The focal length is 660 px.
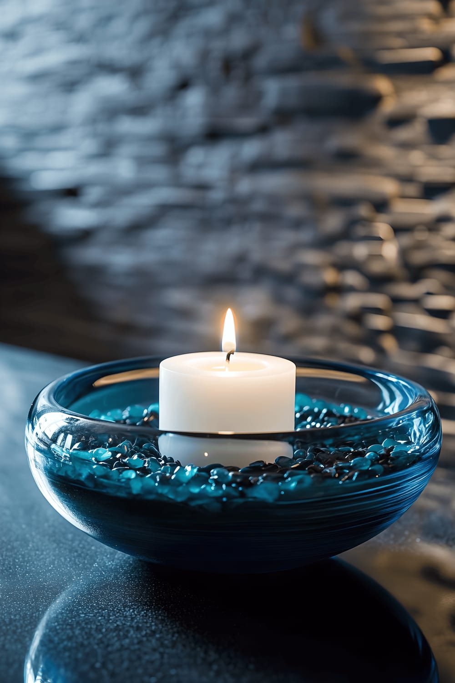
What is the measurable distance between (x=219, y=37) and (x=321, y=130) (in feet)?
0.88

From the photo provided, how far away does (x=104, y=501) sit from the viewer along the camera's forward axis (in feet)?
1.02

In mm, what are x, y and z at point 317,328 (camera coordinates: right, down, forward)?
(151, -22, 1112)

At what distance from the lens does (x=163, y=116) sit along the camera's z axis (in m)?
1.25

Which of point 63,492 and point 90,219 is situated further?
point 90,219

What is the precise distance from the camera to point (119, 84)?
130 cm

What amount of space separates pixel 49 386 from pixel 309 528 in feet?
0.60

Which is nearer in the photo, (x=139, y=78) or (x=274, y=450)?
(x=274, y=450)

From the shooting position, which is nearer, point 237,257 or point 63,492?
point 63,492

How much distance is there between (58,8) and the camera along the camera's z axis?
137 centimetres

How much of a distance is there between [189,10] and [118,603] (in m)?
1.10

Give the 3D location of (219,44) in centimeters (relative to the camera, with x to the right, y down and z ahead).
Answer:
(-1, -51, 114)

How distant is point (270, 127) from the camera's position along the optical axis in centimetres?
110

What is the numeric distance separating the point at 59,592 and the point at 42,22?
1353 mm

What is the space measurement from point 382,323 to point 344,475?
0.75m

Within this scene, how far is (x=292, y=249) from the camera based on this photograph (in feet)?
3.69

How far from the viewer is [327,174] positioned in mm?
1053

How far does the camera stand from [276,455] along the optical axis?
0.31m

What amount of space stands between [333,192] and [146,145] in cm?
43

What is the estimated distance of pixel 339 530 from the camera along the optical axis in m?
0.31

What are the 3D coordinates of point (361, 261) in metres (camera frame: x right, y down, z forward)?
(0.21, -0.12, 1.03)

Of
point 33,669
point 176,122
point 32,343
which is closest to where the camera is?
point 33,669

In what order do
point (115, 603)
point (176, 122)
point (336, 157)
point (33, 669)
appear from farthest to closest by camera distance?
1. point (176, 122)
2. point (336, 157)
3. point (115, 603)
4. point (33, 669)
